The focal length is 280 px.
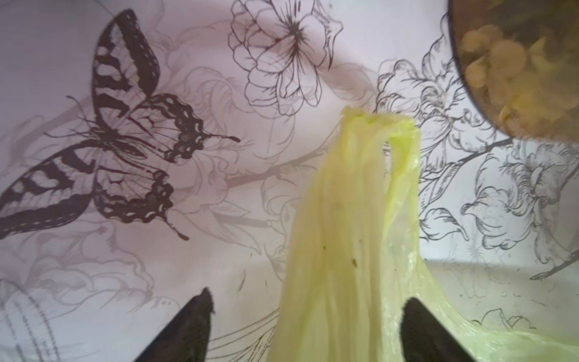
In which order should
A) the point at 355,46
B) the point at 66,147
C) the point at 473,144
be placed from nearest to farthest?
the point at 66,147, the point at 355,46, the point at 473,144

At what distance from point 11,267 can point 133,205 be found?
0.143 ft

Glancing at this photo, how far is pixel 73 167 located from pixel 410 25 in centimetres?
17.0

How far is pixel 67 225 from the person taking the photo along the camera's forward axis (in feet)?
0.380

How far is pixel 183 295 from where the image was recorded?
0.430ft

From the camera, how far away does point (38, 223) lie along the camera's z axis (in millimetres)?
113

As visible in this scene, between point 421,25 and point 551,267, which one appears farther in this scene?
point 551,267

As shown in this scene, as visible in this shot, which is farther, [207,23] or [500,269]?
[500,269]

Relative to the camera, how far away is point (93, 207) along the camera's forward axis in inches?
4.62

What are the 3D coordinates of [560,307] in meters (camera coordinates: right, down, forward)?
(0.201, 0.087, 0.206)

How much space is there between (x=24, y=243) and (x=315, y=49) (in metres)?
0.138

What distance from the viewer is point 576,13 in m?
0.103

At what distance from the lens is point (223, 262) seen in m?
0.134

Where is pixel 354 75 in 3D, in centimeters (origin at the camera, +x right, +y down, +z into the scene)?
(3.4, -5.1, 14.0)

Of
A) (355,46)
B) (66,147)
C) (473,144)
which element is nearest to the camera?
(66,147)

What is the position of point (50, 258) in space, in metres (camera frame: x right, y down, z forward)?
(-0.089, 0.027, 0.116)

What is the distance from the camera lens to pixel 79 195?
4.55 inches

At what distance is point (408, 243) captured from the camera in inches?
6.06

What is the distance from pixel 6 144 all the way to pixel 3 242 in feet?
0.110

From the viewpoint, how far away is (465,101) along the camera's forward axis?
16.2cm

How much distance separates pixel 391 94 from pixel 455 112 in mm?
47

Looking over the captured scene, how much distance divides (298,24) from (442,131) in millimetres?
101
